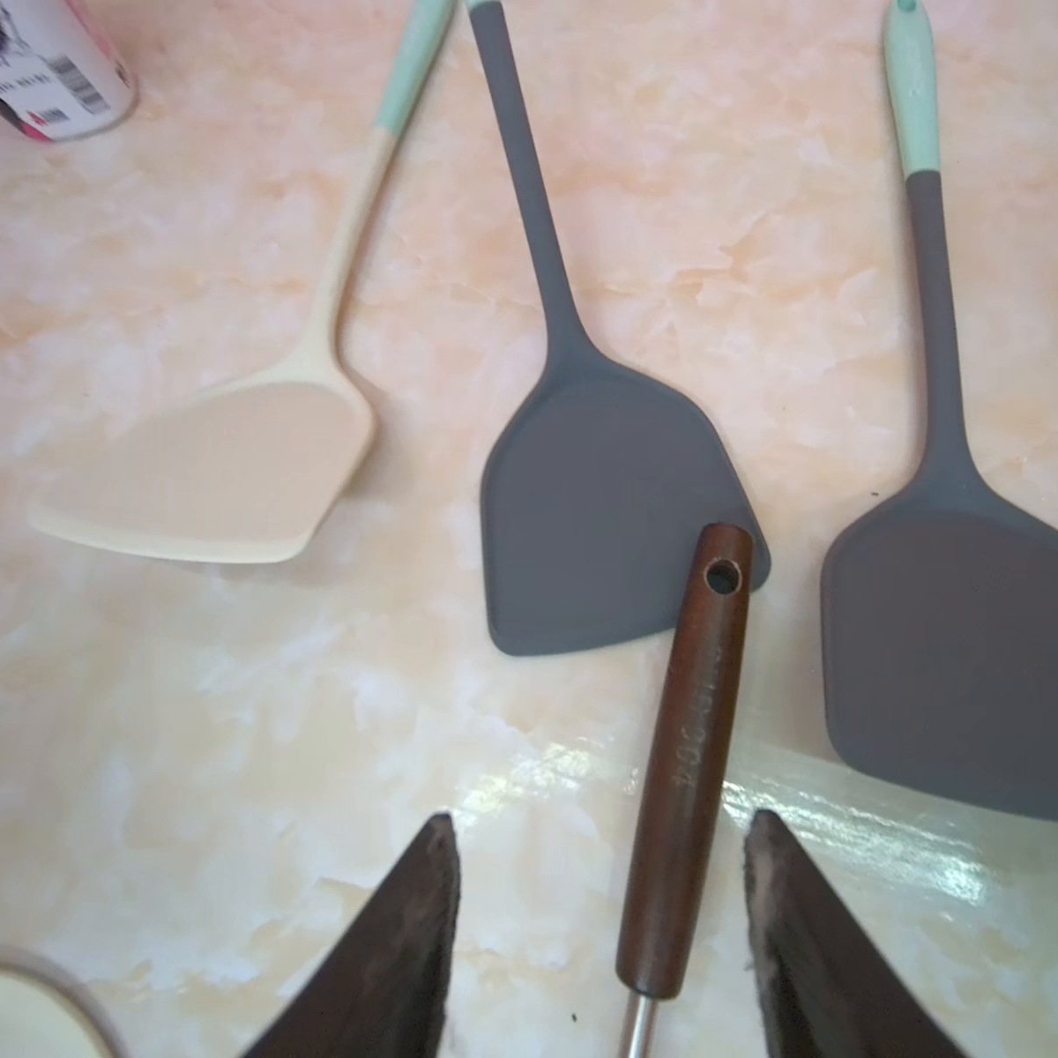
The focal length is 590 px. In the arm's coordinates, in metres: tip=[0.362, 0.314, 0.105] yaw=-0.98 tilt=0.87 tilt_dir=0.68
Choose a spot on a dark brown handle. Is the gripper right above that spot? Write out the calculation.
Dark brown handle: pixel (699, 692)
Going straight down, the gripper lands at: (631, 817)
Gap right in the picture ≈ 0.021 m
Gap up in the picture ≈ 0.030 m
Picture right, in the arm's axes = (cos(yaw), sin(yaw)) = (cos(-0.98), sin(-0.98)) = (0.557, -0.830)
Picture up, in the arm's axes = (-sin(yaw), cos(yaw)) = (0.830, 0.557)
Move = gap right * picture right + gap up * picture up = 0.021 * (0.557, -0.830) + 0.030 * (0.830, 0.557) = (0.037, -0.001) m
Target = tip + move = (0.362, 0.314) + (0.037, -0.001) = (0.399, 0.313) m
Distance to move = sqrt(0.037^2 + (-0.001)^2) = 0.037 m
Lined up (within 0.02 m)? 0.037 >= 0.02, so no
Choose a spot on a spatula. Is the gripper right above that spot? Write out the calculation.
Spatula: pixel (223, 479)
Going straight down, the gripper lands at: (631, 817)
Gap right in the picture ≈ -0.123 m
Gap up in the picture ≈ 0.090 m
Picture right, in the arm's axes = (cos(yaw), sin(yaw)) = (cos(-0.98), sin(-0.98)) = (0.557, -0.830)
Picture up, in the arm's axes = (-sin(yaw), cos(yaw)) = (0.830, 0.557)
Move = gap right * picture right + gap up * picture up = -0.123 * (0.557, -0.830) + 0.090 * (0.830, 0.557) = (0.006, 0.152) m
Target = tip + move = (0.362, 0.314) + (0.006, 0.152) = (0.368, 0.466) m
Distance to move = sqrt(0.006^2 + 0.152^2) = 0.152 m
Lined up (within 0.02 m)? 0.152 >= 0.02, so no
